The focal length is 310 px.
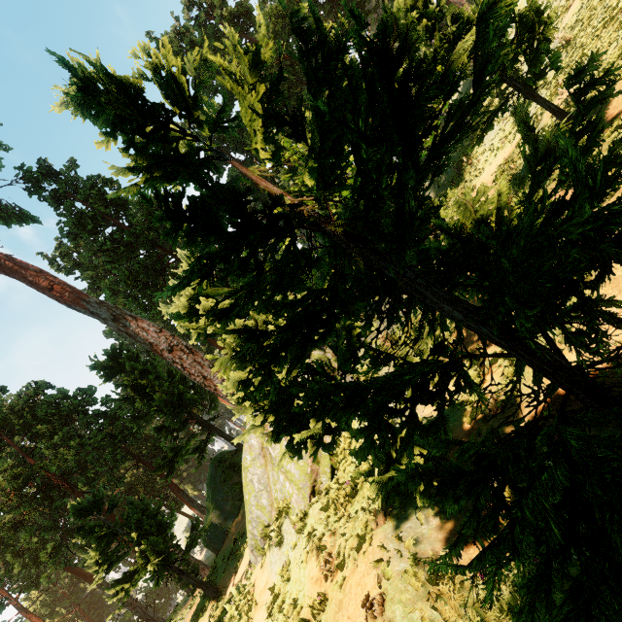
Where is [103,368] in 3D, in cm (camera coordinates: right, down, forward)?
(-1516, 422, 2272)

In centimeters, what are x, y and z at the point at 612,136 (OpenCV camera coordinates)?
(717, -415, 739)

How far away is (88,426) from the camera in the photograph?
28.9 metres

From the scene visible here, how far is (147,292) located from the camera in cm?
2789

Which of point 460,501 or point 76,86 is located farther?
point 460,501

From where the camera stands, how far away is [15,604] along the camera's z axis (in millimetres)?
33125

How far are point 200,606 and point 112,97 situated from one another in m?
23.0

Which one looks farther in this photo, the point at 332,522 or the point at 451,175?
the point at 451,175

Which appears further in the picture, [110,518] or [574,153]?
[110,518]

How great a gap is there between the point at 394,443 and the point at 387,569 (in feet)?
6.85

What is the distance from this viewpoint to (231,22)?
36.3 metres

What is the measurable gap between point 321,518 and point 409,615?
3953mm

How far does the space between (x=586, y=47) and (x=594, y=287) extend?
19556 millimetres

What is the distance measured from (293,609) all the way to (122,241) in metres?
28.1

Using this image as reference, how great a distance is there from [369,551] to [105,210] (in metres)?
31.2

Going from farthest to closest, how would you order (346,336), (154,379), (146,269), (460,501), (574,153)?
(146,269)
(154,379)
(346,336)
(460,501)
(574,153)

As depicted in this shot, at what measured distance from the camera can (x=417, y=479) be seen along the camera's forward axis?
10.4 feet

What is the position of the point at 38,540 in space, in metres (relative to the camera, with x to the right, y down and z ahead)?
(-29.20, 24.62, 33.31)

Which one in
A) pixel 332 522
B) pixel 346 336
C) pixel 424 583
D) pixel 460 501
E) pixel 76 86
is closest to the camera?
pixel 76 86

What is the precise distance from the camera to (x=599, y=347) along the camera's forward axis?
1442 millimetres

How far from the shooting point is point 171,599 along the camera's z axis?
200 feet

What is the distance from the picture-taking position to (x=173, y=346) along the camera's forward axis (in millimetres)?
17188

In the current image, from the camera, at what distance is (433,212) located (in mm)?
13320
